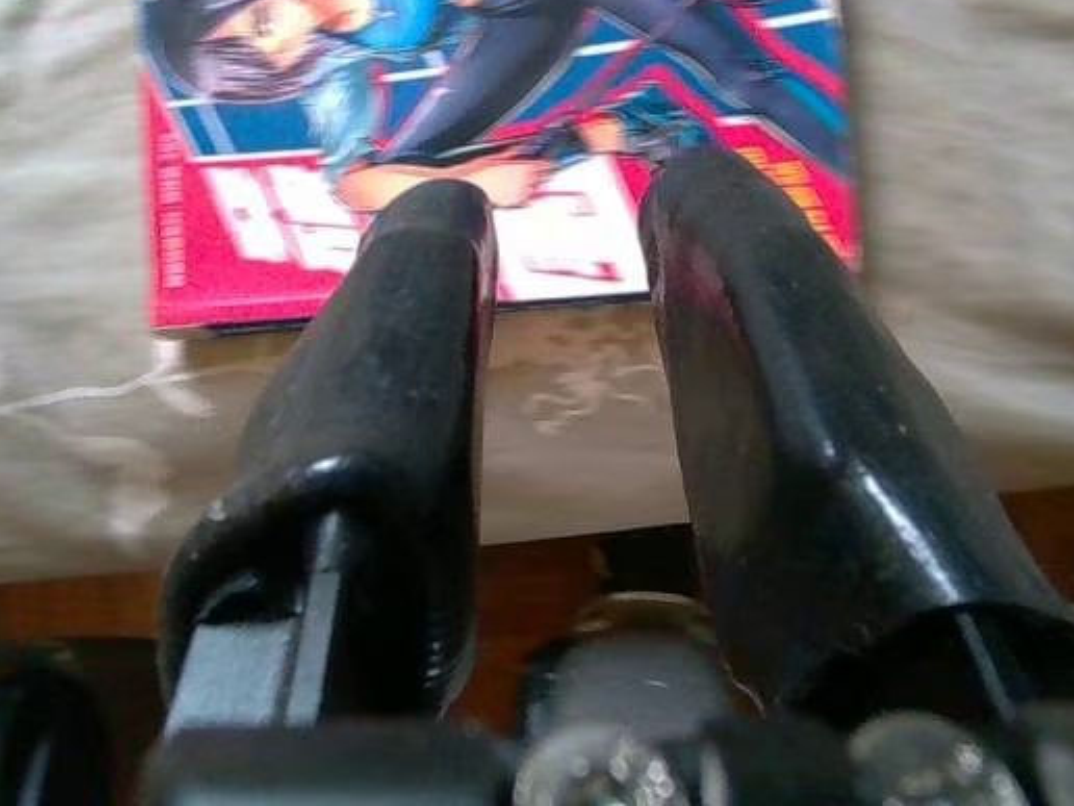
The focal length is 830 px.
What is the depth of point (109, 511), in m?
0.250
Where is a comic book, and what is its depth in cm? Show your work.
Pixel: (523, 3)
Edge pixels: (143, 83), (840, 31)
Size in the image = √((840 − 143)² + (83 − 31)²) = 699 px
Actual size ≈ 18.8 cm
Distance from the camera = focal length × actual size / size in the image = 830 × 18.8 / 699 = 22.3 cm
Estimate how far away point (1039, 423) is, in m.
0.208
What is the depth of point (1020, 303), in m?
0.201
